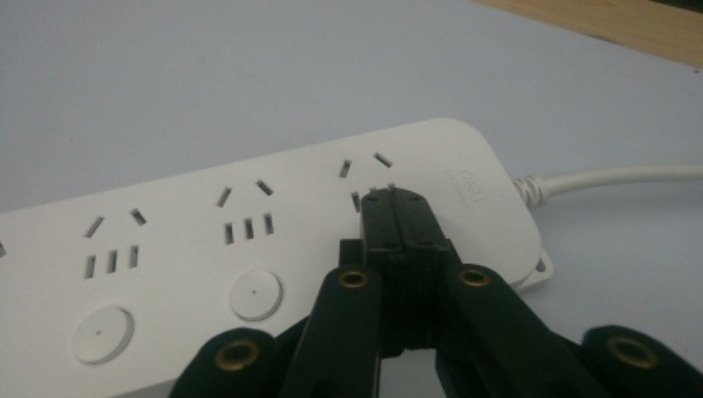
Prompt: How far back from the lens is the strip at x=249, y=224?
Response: Depth: 11.8 cm.

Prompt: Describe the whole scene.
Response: A white power strip with several sockets and round buttons lies on a pale grey surface, with its white cord running off to the right. A black gripper with brass-coloured rings at its joints reaches in from the bottom, its closed jaws over one of the sockets. A wood-coloured area shows in the top right corner.

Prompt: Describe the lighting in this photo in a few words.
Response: Dim and slightly hazy

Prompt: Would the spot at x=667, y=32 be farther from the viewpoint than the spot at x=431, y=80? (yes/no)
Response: yes

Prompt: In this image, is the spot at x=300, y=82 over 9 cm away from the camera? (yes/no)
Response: yes

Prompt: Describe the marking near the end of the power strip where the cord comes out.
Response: There is a faint, pale logo or lettering that is hard to read on the white surface.

